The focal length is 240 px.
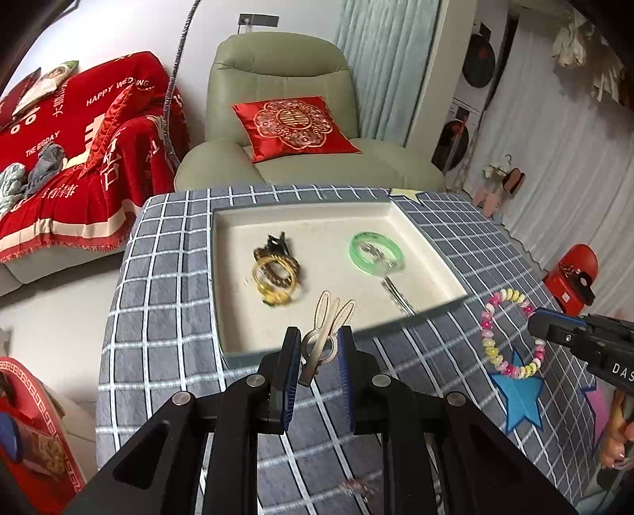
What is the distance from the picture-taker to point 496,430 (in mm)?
47

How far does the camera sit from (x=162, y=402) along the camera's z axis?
6.24 inches

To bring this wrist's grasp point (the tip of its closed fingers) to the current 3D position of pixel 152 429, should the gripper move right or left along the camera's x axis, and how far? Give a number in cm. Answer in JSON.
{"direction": "left", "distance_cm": 5.1}

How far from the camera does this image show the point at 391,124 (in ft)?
3.417

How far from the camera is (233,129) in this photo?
869mm

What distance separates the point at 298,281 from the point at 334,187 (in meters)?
0.261

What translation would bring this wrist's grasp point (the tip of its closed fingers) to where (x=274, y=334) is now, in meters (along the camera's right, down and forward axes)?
(-0.043, 0.026, 0.095)

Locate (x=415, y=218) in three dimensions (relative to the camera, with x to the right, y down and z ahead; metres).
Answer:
(0.183, -0.100, 0.434)

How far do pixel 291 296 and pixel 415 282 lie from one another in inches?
6.45

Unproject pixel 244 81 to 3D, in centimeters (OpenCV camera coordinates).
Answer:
(-34.1, -85.7, 82.4)

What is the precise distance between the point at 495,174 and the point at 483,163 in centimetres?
26.1

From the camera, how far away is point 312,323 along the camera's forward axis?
24.1 centimetres

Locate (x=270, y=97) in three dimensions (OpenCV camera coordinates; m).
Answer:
(-0.222, -0.786, 0.887)

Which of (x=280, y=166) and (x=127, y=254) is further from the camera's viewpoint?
(x=280, y=166)

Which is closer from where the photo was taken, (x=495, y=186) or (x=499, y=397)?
(x=499, y=397)

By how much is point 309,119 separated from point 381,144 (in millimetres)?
353

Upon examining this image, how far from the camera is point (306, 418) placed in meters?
0.177

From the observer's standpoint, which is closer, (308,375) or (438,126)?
(308,375)

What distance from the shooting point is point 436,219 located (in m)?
0.449

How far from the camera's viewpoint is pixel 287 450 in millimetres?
155

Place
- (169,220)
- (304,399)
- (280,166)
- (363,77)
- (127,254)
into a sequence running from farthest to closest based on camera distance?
(363,77) → (280,166) → (169,220) → (127,254) → (304,399)

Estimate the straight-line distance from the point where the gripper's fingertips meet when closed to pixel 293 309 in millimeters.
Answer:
120

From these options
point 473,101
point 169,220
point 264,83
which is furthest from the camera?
point 473,101

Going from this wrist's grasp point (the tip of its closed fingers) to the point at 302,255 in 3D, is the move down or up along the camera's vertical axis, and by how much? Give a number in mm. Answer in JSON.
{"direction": "up", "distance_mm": 54}

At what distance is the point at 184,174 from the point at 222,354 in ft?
1.870

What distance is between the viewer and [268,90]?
0.877m

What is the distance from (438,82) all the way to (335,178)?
92.7 centimetres
